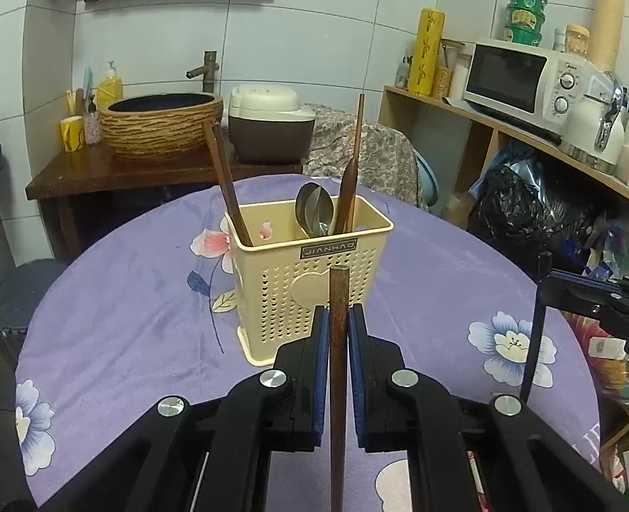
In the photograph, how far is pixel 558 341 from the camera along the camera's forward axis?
0.383m

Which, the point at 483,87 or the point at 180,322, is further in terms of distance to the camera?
the point at 483,87

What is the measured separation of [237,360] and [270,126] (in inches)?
23.35

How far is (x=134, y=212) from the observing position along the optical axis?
3.495ft

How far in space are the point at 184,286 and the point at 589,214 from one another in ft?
2.962

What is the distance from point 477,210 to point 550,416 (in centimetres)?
69.2

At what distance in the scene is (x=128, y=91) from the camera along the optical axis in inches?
37.89

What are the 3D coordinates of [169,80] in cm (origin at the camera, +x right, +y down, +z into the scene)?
(-53.9, -62.0, 99.9)

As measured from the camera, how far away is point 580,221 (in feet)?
2.098

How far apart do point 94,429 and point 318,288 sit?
0.267 m

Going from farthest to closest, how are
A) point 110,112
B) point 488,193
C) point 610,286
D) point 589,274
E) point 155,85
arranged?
point 155,85 → point 488,193 → point 110,112 → point 589,274 → point 610,286

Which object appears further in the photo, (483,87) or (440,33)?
(440,33)

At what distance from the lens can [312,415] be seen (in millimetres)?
75

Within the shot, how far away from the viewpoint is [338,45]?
3.687ft

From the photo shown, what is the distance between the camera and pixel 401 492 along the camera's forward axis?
23.1 centimetres

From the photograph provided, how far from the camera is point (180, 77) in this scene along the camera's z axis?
1.007m

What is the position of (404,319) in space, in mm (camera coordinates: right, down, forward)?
(116, 84, 418)

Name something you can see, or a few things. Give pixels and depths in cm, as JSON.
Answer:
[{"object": "rice cooker", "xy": [270, 127], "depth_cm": 75.7}, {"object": "microwave", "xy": [515, 80], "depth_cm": 77.5}, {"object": "woven basin", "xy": [160, 130], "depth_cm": 72.1}, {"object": "purple flowered table", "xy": [133, 300], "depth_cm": 38.3}, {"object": "brown chopstick", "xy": [338, 380], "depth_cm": 12.3}, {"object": "cream perforated utensil holder", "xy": [308, 284], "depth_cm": 29.4}]
